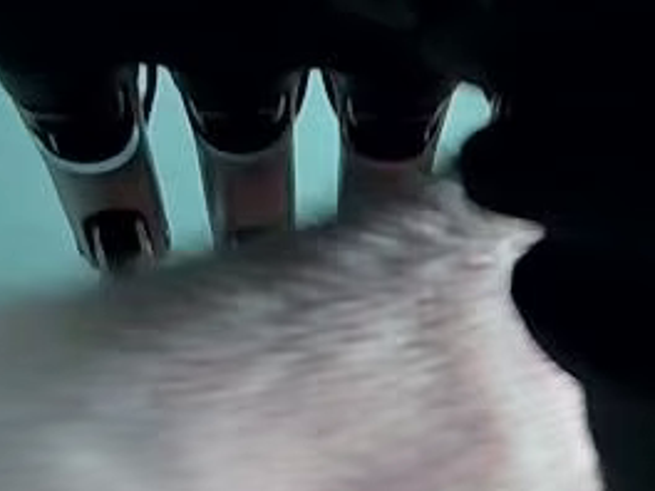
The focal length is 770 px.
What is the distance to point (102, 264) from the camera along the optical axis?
17.2 cm

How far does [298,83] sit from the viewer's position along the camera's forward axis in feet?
0.454

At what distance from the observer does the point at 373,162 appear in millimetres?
149

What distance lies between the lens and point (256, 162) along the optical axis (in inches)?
5.94

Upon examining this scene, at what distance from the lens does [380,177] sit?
5.97 inches

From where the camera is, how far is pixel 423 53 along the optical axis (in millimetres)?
77

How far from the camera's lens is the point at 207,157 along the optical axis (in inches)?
6.00

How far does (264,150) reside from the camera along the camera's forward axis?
0.489ft
